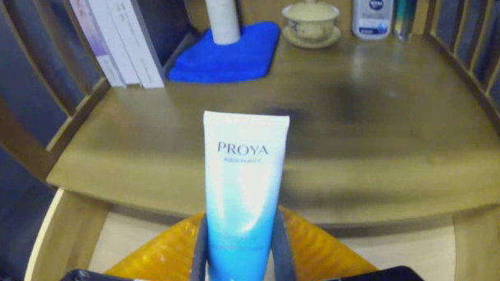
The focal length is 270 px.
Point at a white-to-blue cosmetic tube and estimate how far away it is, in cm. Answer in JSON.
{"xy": [241, 196], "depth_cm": 12.4}
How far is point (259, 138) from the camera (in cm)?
12.4
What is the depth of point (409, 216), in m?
0.18
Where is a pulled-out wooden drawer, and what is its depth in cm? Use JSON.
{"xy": [65, 237], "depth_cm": 24.9}
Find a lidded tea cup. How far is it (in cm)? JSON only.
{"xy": [311, 20], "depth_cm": 34.8}
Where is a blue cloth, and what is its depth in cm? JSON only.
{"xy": [229, 55], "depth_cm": 39.1}
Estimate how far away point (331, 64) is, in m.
0.36
